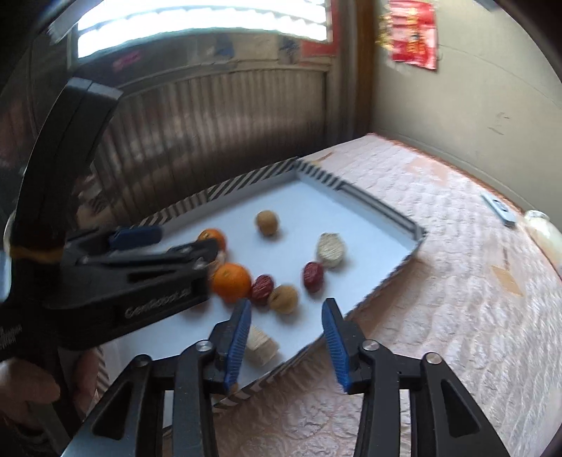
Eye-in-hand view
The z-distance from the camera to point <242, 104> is 37.6cm.
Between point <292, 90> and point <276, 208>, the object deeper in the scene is point <292, 90>.
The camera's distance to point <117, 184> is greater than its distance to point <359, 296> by 9.3cm.
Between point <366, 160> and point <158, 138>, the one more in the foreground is point <158, 138>.
